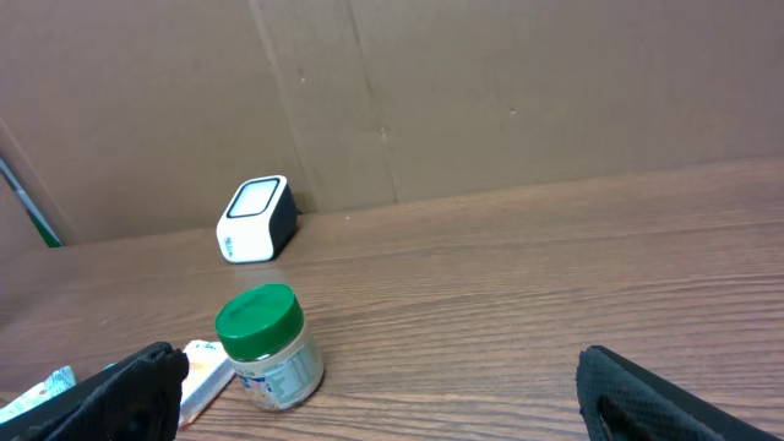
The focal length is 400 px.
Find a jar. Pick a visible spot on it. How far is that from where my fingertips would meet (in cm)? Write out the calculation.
Where the fingertips would meet: pixel (387, 364), depth ≈ 9.5 cm
Jar: pixel (262, 328), depth ≈ 29.2 cm
Ahead = object depth - fingertip depth = 29.2 - 9.5 = 19.7 cm
Right of the fingertips ≈ -9.2 cm
Down from the fingertips ≈ 4.6 cm
Straight-line distance = sqrt(ahead^2 + right^2 + down^2) = sqrt(19.7^2 + (-9.2)^2 + 4.6^2) = 22.2 cm
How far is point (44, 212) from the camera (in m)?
0.877
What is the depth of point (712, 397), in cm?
25.4
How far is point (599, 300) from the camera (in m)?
0.354
